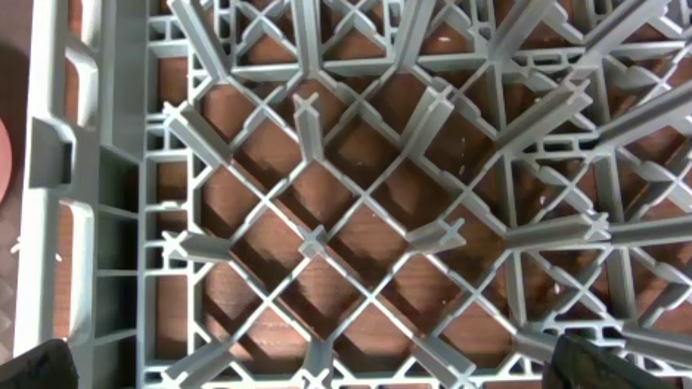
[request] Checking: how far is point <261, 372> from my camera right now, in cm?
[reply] Measured from the camera, point <261, 372> is 26.1 centimetres away.
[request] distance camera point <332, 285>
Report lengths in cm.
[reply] The z-distance from the camera to point <332, 285> is 26.9 centimetres.
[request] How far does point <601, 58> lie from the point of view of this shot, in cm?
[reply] Along the camera's viewing axis, point <601, 58> is 27.9 centimetres out.
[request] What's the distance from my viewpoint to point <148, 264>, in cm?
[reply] In camera coordinates, point <148, 264> has a depth of 25.5 centimetres.
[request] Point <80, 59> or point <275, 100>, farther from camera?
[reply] Of point <80, 59> and point <275, 100>, the one farther from the camera is point <275, 100>.
